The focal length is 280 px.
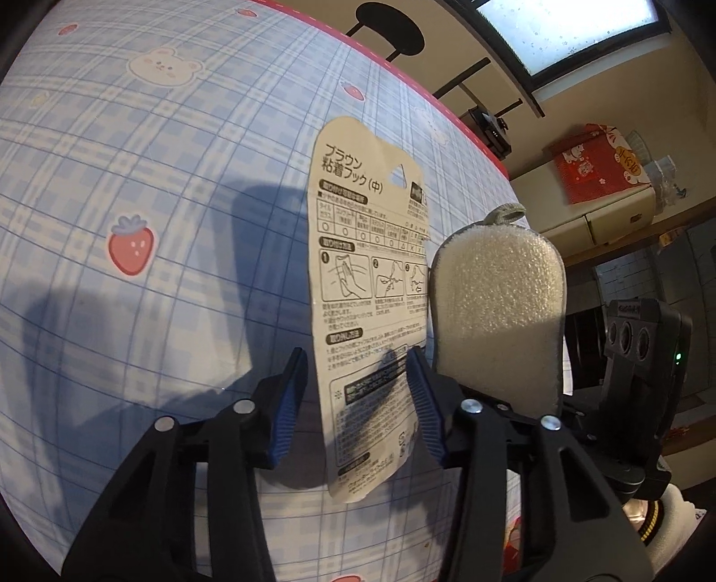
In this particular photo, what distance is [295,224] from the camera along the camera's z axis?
141 millimetres

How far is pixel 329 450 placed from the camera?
0.290ft

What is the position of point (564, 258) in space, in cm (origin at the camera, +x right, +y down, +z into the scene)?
(146.9, -20.8, 156.1)

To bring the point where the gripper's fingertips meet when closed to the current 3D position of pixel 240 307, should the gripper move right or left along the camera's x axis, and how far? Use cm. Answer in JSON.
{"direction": "left", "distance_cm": 5.1}

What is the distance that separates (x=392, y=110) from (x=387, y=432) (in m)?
0.292

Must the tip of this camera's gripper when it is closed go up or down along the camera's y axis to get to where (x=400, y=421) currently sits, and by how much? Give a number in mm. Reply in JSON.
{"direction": "down", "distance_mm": 31}

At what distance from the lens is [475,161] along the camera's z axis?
363mm

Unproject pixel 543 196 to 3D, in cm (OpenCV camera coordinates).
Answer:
(110.2, -54.0, 131.7)

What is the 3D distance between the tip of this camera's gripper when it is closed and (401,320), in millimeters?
29

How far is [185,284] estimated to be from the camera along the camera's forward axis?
0.327 feet

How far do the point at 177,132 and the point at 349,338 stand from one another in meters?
0.140

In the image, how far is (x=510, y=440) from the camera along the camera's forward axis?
6.1 centimetres

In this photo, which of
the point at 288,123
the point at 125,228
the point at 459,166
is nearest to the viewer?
the point at 125,228

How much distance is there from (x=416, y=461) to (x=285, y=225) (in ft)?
0.521

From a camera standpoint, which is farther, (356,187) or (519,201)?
(519,201)

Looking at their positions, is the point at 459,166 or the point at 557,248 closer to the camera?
the point at 459,166

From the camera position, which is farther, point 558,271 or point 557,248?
point 557,248

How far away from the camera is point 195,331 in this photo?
0.098m

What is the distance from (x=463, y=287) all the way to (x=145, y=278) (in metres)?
0.148

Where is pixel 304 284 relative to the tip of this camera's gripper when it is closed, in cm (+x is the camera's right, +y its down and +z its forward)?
(-2.6, -3.6, 0.5)

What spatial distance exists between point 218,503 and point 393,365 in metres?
0.091

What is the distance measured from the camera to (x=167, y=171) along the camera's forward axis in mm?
103

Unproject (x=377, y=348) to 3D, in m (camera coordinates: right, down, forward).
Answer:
(0.008, 0.025, 0.110)

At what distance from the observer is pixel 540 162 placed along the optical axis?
1.454 m

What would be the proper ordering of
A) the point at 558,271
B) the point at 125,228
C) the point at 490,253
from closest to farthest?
the point at 125,228 < the point at 558,271 < the point at 490,253

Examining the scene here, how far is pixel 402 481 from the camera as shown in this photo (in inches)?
5.29

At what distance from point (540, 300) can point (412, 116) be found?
0.264 metres
